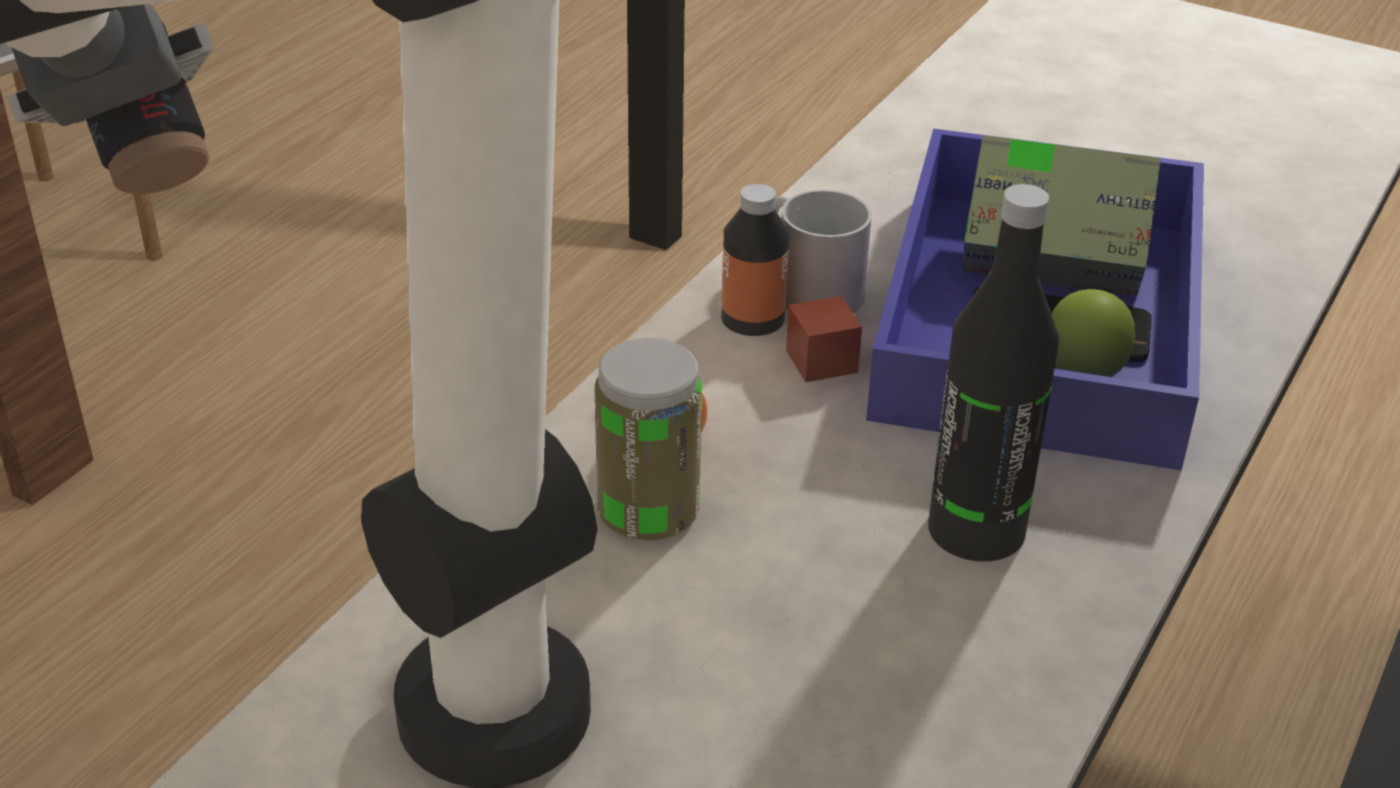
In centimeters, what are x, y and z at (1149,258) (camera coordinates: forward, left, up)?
(167.6, -42.9, 12.9)

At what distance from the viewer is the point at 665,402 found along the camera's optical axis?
127.1cm

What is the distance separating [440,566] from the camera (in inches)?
40.69

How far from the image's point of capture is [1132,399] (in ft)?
4.59

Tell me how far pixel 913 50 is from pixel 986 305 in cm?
269.8

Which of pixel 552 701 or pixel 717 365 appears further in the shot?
pixel 717 365

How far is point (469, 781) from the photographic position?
115.0cm

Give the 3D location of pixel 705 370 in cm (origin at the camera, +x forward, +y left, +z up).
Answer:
(152.8, -0.5, 2.0)

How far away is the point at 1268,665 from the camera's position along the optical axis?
237.5 cm

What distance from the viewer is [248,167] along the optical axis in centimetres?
338.0

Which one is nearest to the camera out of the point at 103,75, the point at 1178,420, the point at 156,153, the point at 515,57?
the point at 515,57

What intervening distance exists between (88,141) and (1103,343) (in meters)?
2.55

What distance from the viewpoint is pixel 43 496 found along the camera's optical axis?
8.537 ft

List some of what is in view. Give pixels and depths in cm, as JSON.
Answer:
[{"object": "block", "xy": [823, 338], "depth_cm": 149.3}, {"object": "bottle", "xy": [996, 395], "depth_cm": 124.4}]

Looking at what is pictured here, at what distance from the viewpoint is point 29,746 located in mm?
2228

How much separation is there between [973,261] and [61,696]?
1.38 m

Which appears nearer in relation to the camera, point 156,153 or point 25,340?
point 156,153

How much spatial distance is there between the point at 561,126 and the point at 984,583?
2.36 metres
